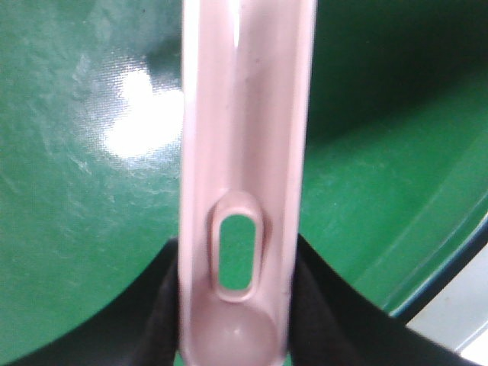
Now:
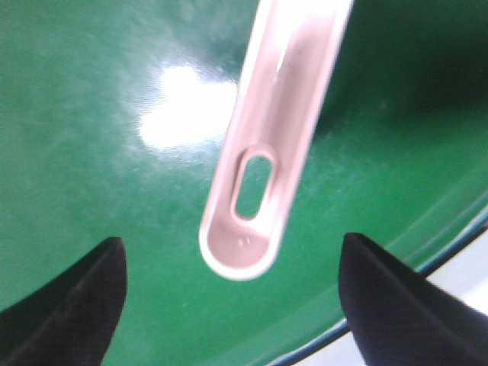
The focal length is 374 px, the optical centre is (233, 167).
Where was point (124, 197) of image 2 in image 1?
[83, 262]
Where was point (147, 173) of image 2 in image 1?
[103, 230]
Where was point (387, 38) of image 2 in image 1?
[359, 14]
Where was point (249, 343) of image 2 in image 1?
out of view
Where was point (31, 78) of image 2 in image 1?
out of view
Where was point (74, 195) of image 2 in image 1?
[23, 272]
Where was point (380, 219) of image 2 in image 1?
[388, 226]
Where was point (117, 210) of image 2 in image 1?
[78, 278]
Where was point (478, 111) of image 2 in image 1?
[482, 81]
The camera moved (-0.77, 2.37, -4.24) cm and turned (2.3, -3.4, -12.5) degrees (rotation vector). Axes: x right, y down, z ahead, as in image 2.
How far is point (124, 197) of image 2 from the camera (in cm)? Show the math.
In image 1: (83, 262)
Lens distortion: small
Without the rotation = (83, 262) rotated by (-2.3, 3.4, 12.5) degrees = (89, 244)
Parallax in y = 244 − 197 = 47 px
Pixels from centre = 244 − 167 = 77 px
Depth = (focal length × move down − pixels from centre × move ahead) / parallax = (374 × 2.37 − 77 × (-4.24)) / 47 = (886.38 − (-326.48)) / 47 = 1212.86 / 47 = 25.8 cm
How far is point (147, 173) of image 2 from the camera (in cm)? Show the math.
In image 1: (103, 230)
Lens distortion: small
Without the rotation = (103, 230) rotated by (-2.3, 3.4, 12.5) degrees = (115, 217)
Parallax in y = 217 − 173 = 44 px
Pixels from centre = 217 − 167 = 50 px
Depth = (focal length × move down − pixels from centre × move ahead) / parallax = (374 × 2.37 − 50 × (-4.24)) / 44 = (886.38 − (-212)) / 44 = 1098.38 / 44 = 25.0 cm
